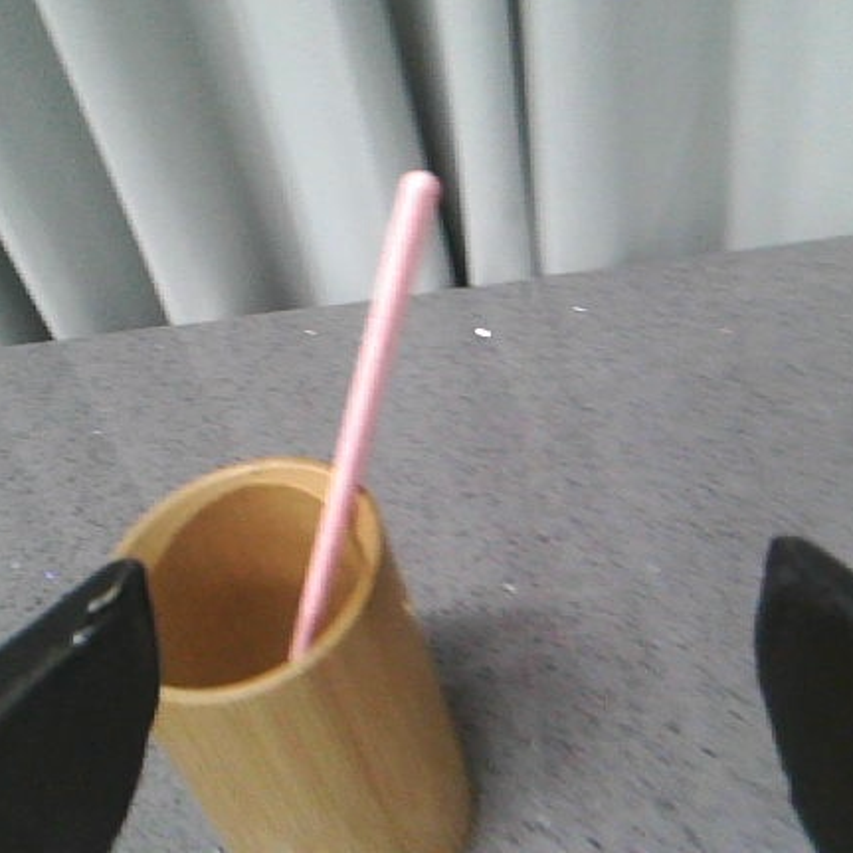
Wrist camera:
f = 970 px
gripper tip distance to the cup = 0.15 metres
